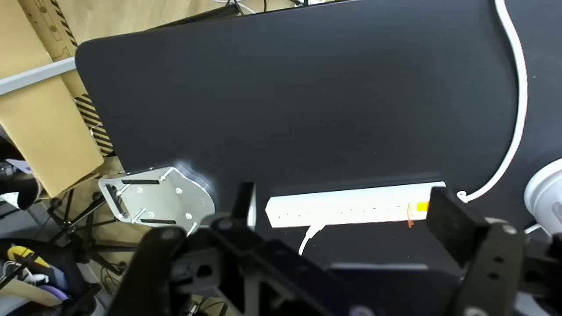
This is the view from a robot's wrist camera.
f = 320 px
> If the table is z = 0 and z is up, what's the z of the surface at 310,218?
27 mm
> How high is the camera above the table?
497 mm
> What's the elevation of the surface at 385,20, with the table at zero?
0 mm
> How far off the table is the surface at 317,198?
16 mm
